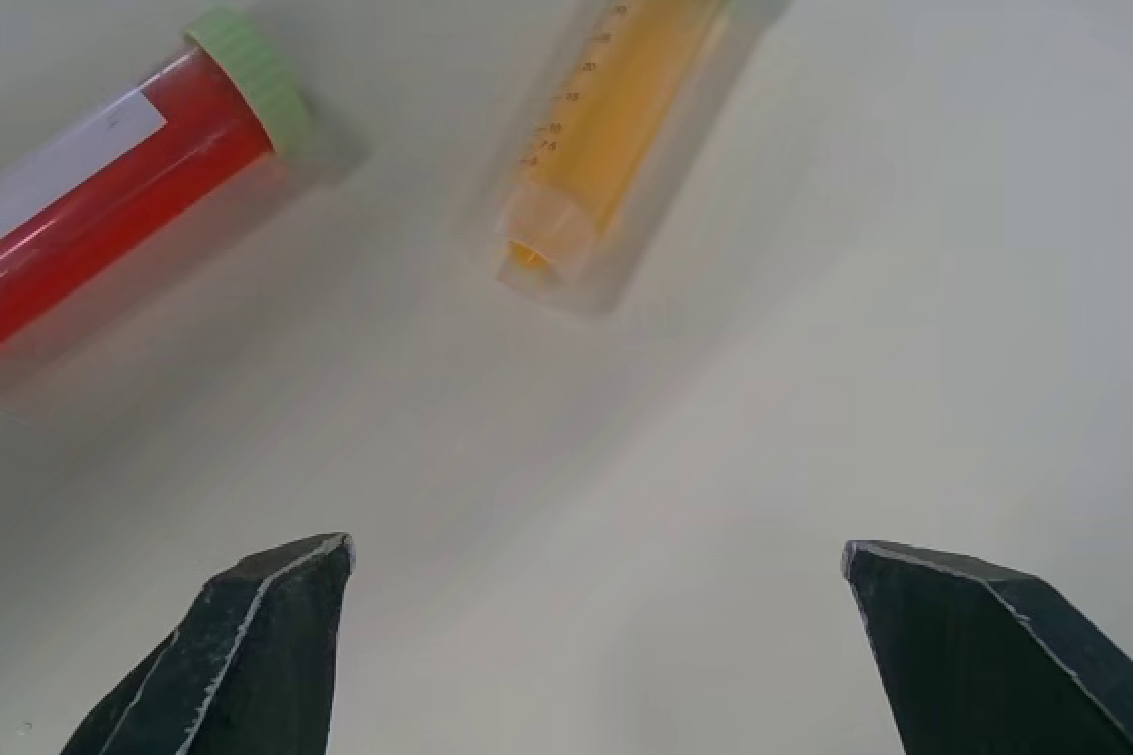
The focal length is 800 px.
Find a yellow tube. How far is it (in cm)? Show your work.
Pixel: (612, 124)
Edges: (555, 96), (648, 145)
Apparent span = √((648 − 555)² + (145 − 96)²) = 105 px
Physical span ≈ 2.7 cm
Distance from the camera = focal length × physical span ÷ apparent span = 800 × 2.7 ÷ 105 = 20.6 cm
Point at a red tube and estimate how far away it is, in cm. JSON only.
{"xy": [75, 191], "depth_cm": 17.4}
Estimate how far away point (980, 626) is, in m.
0.07
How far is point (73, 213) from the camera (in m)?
0.18
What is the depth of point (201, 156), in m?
0.19
